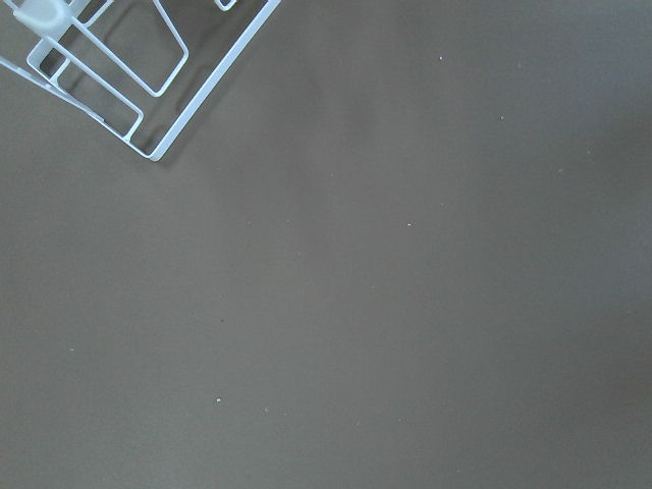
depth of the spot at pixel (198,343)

37.7 cm.

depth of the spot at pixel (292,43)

37.9 cm.

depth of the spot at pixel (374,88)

37.5 cm.

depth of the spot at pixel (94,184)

38.5 cm.

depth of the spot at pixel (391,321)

37.0 cm.

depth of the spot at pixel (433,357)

36.7 cm.

